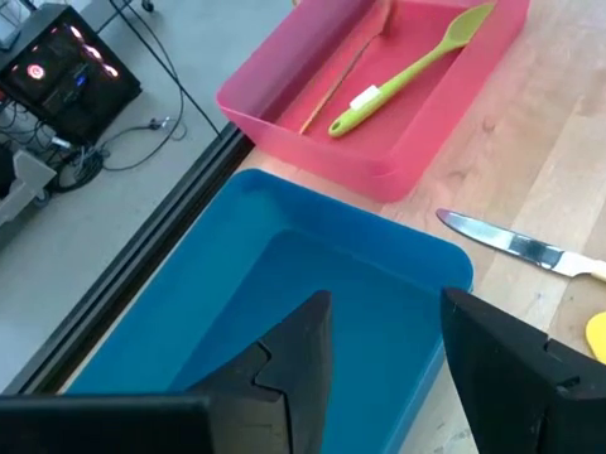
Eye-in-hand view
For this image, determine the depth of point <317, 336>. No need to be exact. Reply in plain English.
The estimated depth of point <317, 336> from the camera is 0.08 meters.
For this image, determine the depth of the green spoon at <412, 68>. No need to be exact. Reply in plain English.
The estimated depth of the green spoon at <412, 68> from the camera is 0.36 meters.
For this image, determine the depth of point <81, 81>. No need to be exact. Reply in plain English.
The estimated depth of point <81, 81> from the camera is 2.16 meters.
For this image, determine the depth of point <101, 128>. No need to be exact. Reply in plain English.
The estimated depth of point <101, 128> from the camera is 2.28 meters.
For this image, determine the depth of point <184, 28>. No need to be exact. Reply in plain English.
The estimated depth of point <184, 28> from the camera is 2.53 meters.
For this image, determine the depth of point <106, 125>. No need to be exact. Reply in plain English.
The estimated depth of point <106, 125> from the camera is 2.29 meters.
